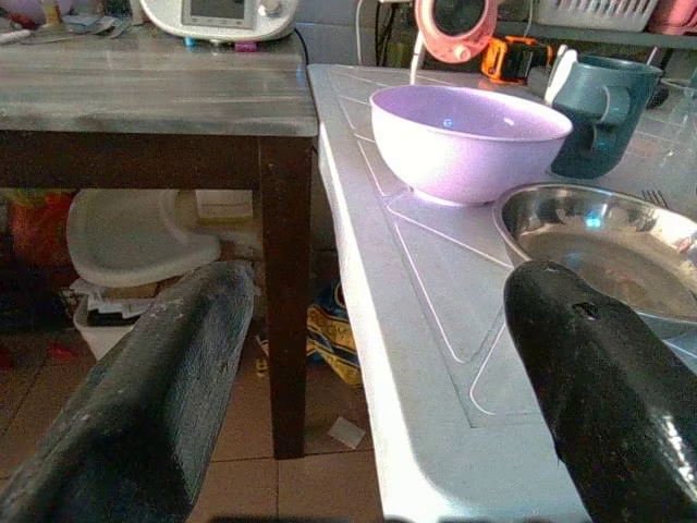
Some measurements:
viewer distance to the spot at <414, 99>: 356 mm
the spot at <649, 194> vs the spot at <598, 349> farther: the spot at <649, 194>
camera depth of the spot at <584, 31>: 765 mm
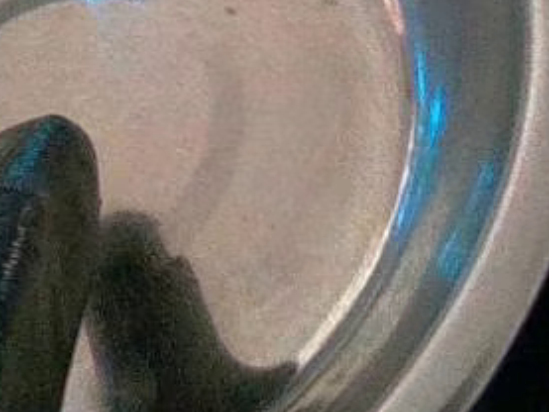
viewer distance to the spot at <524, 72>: 80 mm
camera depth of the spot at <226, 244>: 110 mm
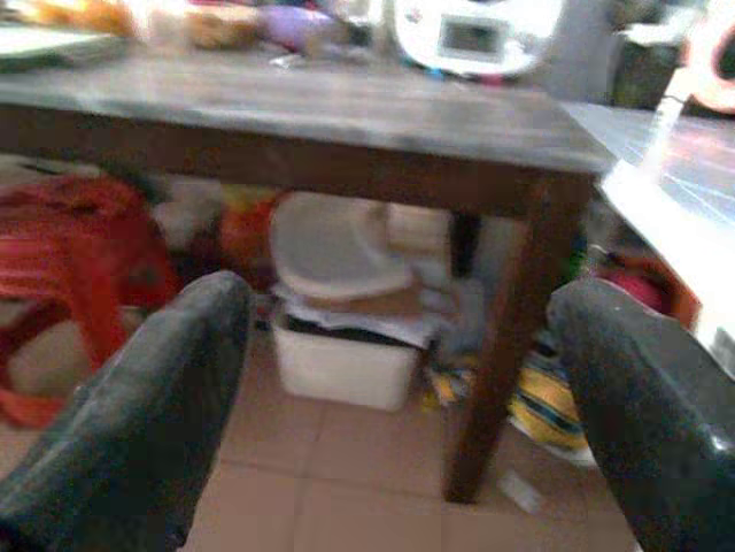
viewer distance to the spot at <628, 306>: 81 mm
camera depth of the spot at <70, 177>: 861 mm
